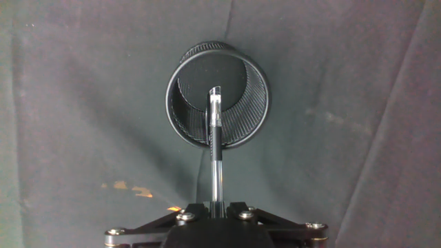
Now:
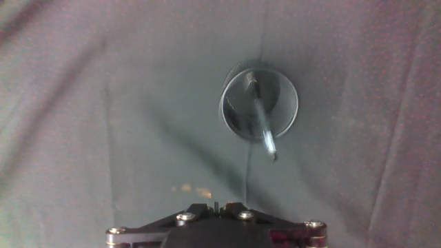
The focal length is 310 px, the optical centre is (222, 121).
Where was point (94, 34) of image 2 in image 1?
out of view
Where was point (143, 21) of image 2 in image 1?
out of view
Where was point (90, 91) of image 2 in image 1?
out of view
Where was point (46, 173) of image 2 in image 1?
out of view
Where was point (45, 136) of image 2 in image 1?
out of view
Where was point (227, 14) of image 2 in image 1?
out of view
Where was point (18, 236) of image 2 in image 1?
out of view
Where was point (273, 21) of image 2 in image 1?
out of view
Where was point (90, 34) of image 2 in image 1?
out of view
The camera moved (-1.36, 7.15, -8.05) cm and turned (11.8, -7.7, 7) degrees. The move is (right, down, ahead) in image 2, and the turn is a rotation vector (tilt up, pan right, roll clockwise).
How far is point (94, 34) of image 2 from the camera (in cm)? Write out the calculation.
Same point in image 1: out of view, so can't triangulate
Depth by eye ~ 42.5 cm
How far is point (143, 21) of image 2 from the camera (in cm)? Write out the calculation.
Same point in image 1: out of view, so can't triangulate
Depth by eye ~ 42.3 cm
